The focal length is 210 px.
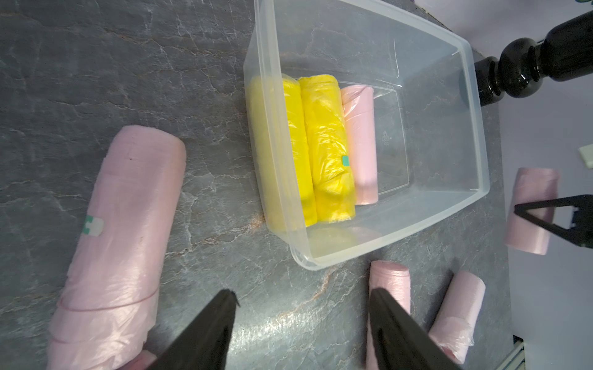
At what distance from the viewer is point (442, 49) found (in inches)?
10.30

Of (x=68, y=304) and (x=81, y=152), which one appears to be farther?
(x=81, y=152)

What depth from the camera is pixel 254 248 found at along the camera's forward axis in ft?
0.704

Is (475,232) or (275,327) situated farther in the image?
(475,232)

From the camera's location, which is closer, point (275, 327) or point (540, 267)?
point (275, 327)

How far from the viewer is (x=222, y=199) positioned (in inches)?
7.95

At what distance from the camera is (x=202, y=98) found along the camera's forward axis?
0.651 ft

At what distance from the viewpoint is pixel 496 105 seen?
56.5cm

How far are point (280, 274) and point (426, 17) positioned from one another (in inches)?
20.79

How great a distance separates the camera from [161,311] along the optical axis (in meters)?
0.173

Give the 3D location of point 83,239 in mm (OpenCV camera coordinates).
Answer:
(-129, 32, 125)

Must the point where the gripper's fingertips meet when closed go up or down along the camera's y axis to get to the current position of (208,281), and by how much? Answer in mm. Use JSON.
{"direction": "down", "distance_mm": 36}

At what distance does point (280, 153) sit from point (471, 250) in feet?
1.718

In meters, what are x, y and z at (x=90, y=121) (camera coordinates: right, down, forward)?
(-0.159, -0.044, 0.158)

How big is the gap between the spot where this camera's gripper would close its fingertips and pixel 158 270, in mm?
109

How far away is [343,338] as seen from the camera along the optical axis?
0.870 ft

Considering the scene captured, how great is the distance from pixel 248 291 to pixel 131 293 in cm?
10.4

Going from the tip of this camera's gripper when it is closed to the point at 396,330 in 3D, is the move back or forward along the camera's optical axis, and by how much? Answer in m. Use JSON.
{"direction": "back", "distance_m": 0.024}

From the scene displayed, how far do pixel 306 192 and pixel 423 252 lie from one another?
289mm

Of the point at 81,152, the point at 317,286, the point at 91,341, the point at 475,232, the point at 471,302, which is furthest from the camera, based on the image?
the point at 475,232

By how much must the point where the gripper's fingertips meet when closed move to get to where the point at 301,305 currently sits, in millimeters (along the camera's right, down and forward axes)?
(4, 82, 143)

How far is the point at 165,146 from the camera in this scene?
0.145 meters

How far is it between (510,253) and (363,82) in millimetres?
613

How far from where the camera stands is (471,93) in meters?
0.275

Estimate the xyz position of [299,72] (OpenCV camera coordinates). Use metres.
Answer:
(0.002, -0.125, 0.253)

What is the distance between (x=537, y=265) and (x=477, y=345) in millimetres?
263

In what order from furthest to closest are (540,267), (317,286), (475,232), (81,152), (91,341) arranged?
(540,267)
(475,232)
(317,286)
(81,152)
(91,341)
